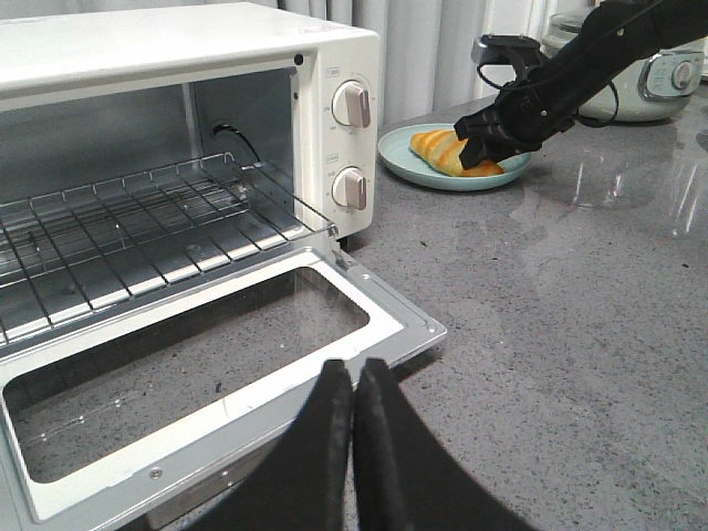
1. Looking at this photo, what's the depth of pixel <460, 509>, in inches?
2.5 inches
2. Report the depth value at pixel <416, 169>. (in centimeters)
69.4 centimeters
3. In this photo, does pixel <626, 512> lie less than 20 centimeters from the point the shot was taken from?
no
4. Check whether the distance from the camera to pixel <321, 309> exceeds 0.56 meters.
no
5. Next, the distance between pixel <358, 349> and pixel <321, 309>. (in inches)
3.3 inches
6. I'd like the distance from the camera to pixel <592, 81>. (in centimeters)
51.6 centimeters
